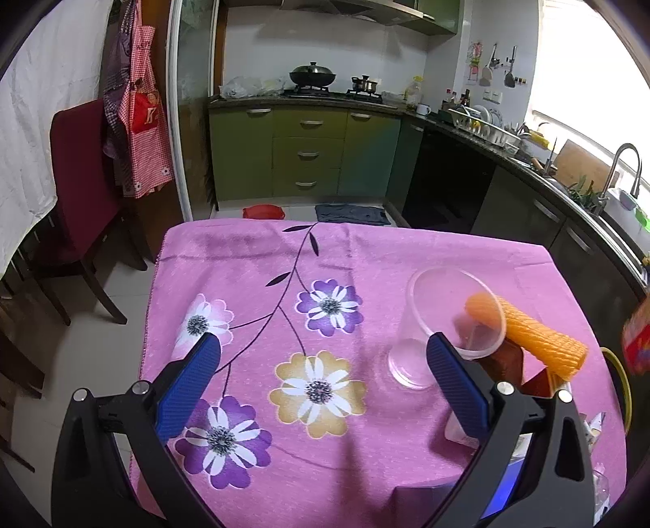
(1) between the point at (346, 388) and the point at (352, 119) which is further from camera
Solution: point at (352, 119)
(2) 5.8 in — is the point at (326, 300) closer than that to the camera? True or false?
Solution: False
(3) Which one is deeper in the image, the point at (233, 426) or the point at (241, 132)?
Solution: point at (241, 132)
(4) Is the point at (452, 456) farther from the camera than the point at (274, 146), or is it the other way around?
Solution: point at (274, 146)
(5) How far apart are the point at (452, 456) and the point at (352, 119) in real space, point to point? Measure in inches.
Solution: 66.2
